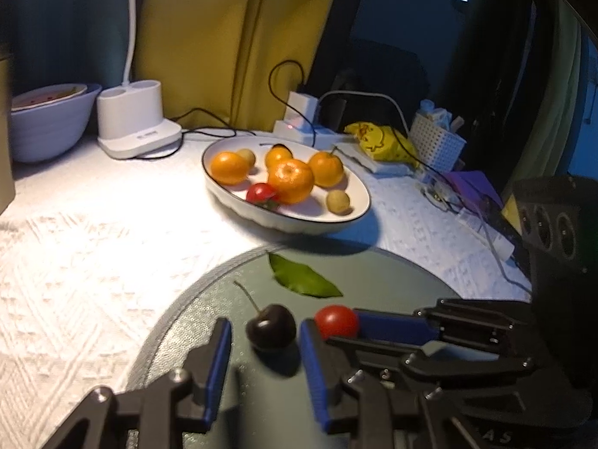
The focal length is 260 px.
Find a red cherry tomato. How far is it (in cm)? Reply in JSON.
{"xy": [333, 320], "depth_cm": 14.3}
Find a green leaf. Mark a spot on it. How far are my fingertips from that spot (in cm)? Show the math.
Where the fingertips would meet: pixel (263, 330), depth: about 13.1 cm
Green leaf: pixel (298, 277), depth: about 18.6 cm
Forward = object depth - fingertip depth = 18.6 - 13.1 = 5.5 cm
Right of the fingertips: about 2.5 cm
Down from the fingertips: about -2.4 cm
Total distance = sqrt(forward^2 + right^2 + down^2) = sqrt(5.5^2 + 2.5^2 + (-2.4)^2) = 6.5 cm
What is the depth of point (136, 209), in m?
0.205
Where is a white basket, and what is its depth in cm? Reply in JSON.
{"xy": [438, 147], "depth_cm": 40.0}
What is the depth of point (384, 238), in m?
0.260
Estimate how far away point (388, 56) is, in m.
0.415
